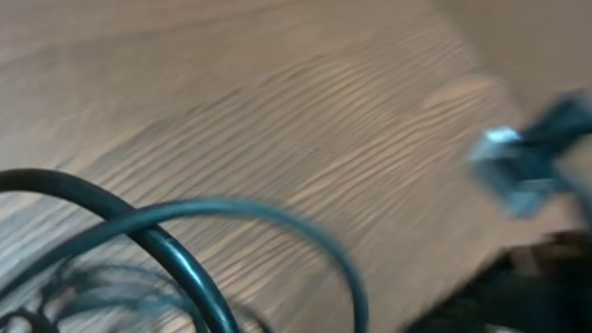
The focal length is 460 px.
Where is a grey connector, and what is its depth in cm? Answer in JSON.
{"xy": [508, 170], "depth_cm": 19.9}
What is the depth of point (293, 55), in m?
0.537
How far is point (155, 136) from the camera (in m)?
0.399
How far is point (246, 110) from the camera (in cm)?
46.3
